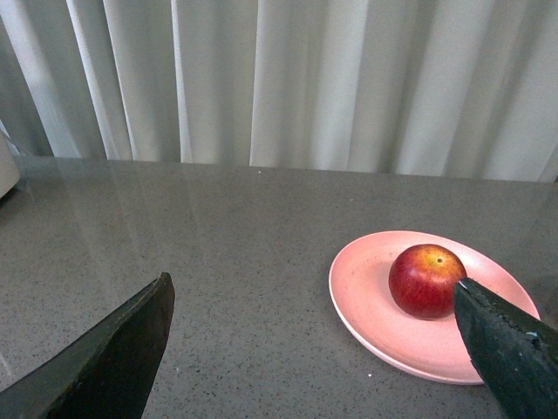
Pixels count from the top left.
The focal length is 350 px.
Q: lateral offset of the apple from the end effector's fingertips.
[1] 14 cm right
[2] 14 cm left
Answer:
[1]
Question for the scene: gripper goes 11 cm ahead in its facing direction — is the apple still beyond it?
[1] No
[2] Yes
Answer:
[2]
